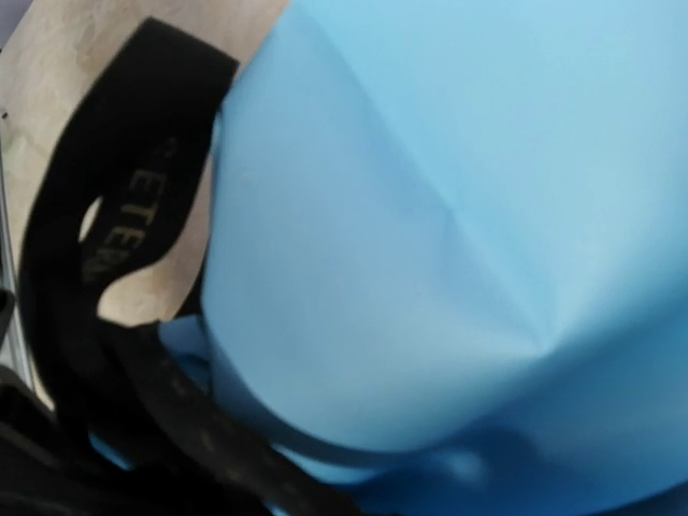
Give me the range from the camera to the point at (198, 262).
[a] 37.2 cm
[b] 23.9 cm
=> b
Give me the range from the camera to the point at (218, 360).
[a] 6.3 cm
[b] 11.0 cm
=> b
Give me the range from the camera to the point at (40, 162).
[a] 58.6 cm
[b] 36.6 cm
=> b
